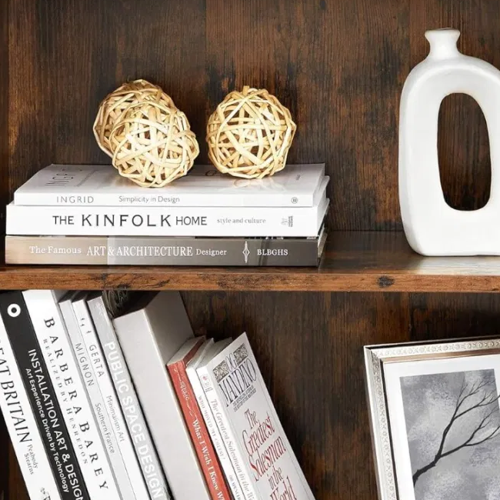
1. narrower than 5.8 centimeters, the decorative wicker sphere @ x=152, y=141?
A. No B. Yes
A. No
